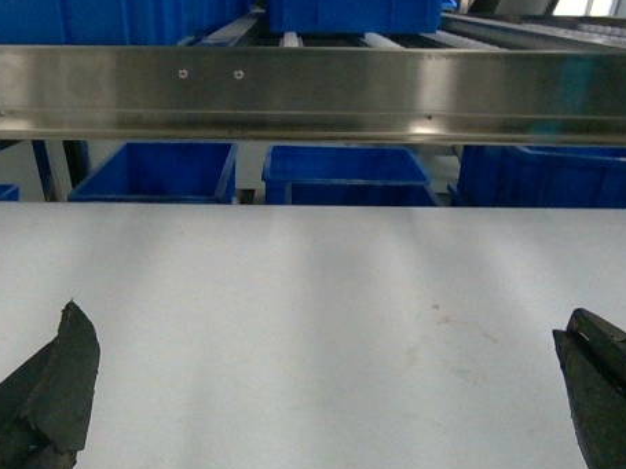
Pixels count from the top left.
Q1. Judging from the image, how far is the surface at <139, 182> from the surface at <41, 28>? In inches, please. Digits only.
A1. 40.7

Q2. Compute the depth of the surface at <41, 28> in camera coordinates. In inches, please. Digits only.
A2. 21.3

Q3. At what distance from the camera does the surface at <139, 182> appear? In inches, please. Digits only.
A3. 61.0

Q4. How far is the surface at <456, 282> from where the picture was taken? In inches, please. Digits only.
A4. 21.1

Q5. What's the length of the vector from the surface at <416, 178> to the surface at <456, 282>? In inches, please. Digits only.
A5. 36.0

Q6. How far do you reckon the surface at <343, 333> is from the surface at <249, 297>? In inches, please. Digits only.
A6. 3.6

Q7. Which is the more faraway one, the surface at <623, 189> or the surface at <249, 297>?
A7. surface at <623, 189>

